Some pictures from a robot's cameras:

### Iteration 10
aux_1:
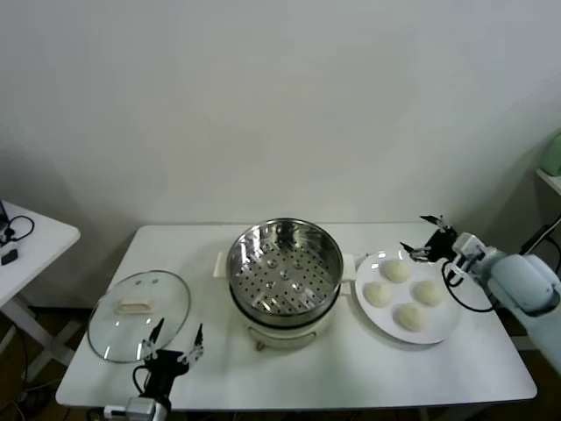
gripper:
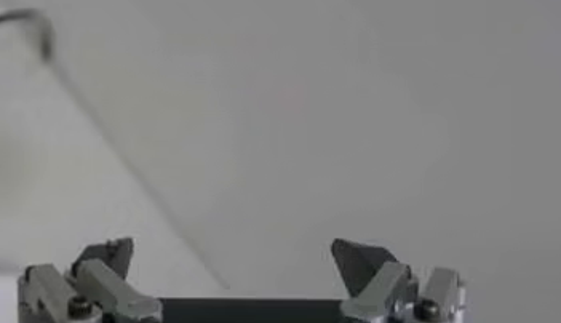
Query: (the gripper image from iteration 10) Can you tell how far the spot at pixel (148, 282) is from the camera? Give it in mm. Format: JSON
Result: {"answer_mm": 475}
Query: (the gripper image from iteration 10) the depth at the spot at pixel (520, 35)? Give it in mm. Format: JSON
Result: {"answer_mm": 377}

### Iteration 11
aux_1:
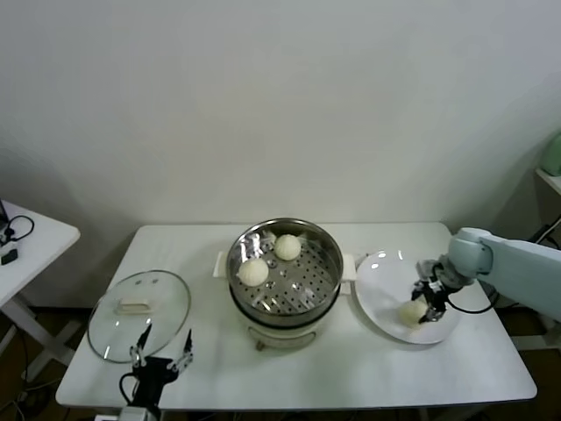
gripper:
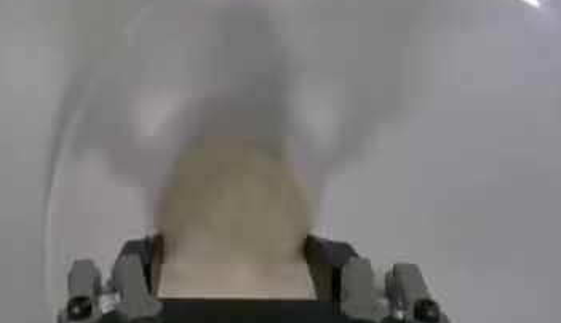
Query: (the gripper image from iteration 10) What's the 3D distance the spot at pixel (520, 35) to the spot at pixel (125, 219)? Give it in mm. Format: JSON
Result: {"answer_mm": 362}
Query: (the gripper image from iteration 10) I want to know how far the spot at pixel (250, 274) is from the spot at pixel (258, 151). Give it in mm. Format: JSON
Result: {"answer_mm": 131}
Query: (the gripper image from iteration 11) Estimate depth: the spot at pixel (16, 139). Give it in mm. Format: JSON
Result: {"answer_mm": 246}
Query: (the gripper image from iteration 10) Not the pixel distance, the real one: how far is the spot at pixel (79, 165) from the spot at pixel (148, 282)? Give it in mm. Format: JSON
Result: {"answer_mm": 128}
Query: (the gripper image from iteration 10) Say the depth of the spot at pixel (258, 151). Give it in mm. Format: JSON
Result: {"answer_mm": 485}
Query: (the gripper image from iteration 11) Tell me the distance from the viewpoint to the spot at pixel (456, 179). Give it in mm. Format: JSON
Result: {"answer_mm": 294}
